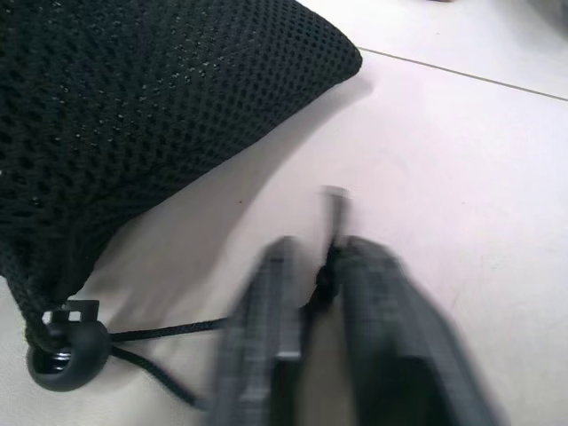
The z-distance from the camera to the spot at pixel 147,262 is 0.102 meters.
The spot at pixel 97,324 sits 0.081 meters from the camera.
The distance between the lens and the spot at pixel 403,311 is 0.067 meters.
